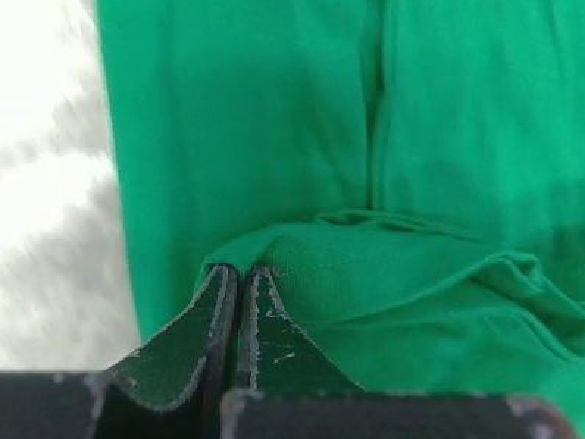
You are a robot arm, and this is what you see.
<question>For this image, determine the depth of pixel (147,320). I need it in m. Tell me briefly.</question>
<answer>Pixel (147,320) is at a depth of 0.190 m.</answer>
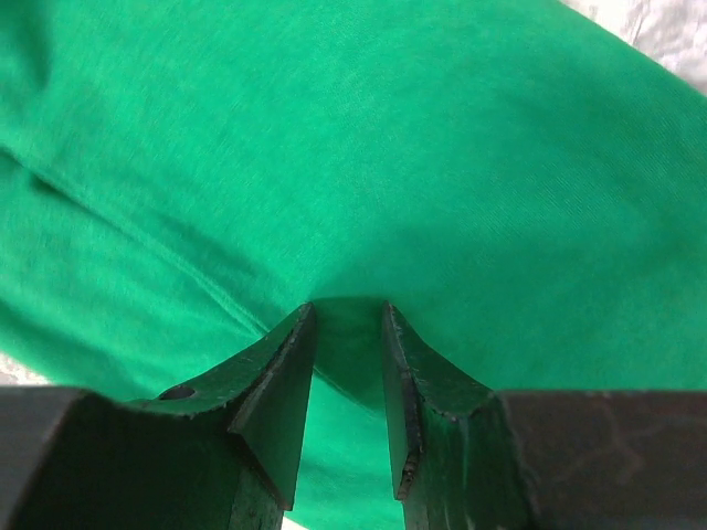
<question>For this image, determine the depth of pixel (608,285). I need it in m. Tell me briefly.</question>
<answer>Pixel (608,285) is at a depth of 0.136 m.</answer>
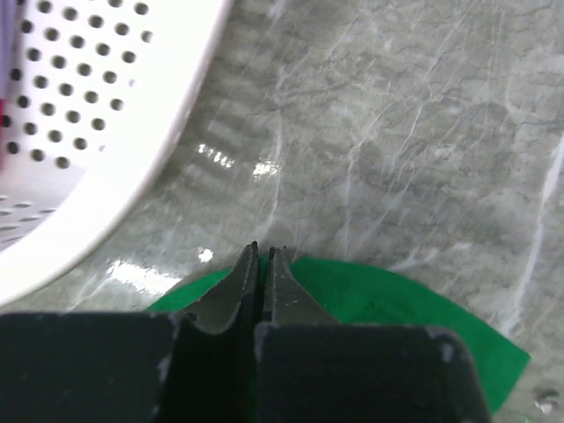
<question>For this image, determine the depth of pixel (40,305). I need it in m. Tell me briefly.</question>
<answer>Pixel (40,305) is at a depth of 0.166 m.</answer>
